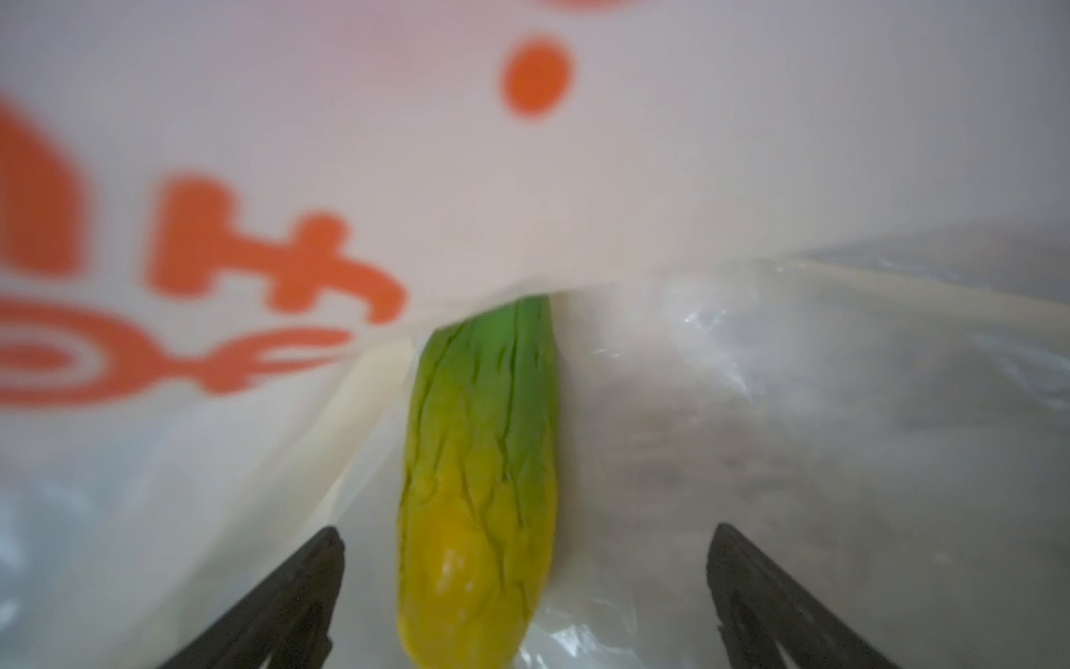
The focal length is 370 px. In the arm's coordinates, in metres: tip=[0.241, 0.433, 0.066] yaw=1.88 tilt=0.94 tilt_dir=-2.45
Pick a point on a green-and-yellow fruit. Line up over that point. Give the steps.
Green-and-yellow fruit: at (481, 464)
Going straight down, the gripper lands at: (558, 535)
Offset right in the image: about -0.015 m
Offset up in the image: about 0.018 m
Image right, in the arm's axes = (cos(yaw), sin(yaw)) = (cos(1.88), sin(1.88)) = (-0.304, 0.953)
Image up, in the arm's axes = (-sin(yaw), cos(yaw)) = (-0.953, -0.304)
Move = offset right * image right + offset up * image up = -0.015 * (-0.304, 0.953) + 0.018 * (-0.953, -0.304) = (-0.013, -0.020) m
Target = tip + move = (0.241, 0.433) + (-0.013, -0.020) = (0.228, 0.413) m
Length of the move = sqrt((-0.013)^2 + (-0.020)^2) = 0.024 m
Already lined up (within 0.02 m)? 0.024 >= 0.02, so no
